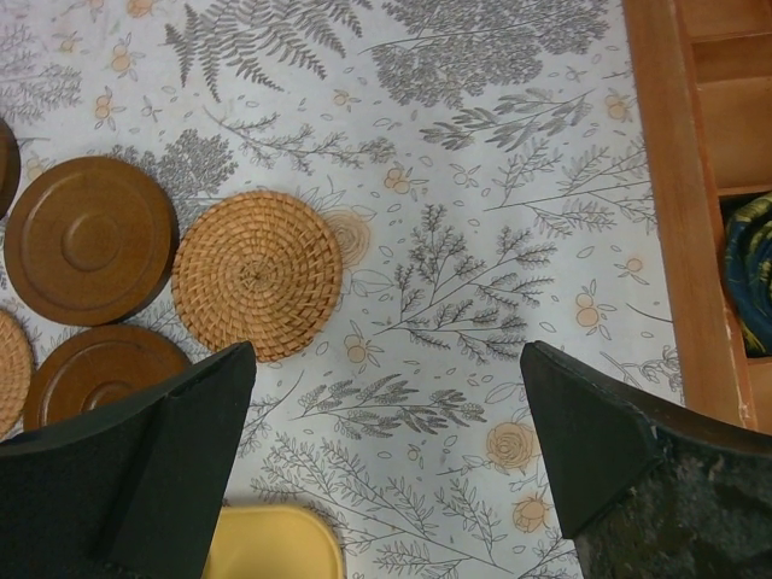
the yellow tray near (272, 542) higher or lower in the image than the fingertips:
lower
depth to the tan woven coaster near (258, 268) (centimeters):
29
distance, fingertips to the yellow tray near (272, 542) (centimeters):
19
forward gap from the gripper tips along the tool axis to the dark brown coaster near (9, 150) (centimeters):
19
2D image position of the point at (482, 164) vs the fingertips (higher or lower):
higher
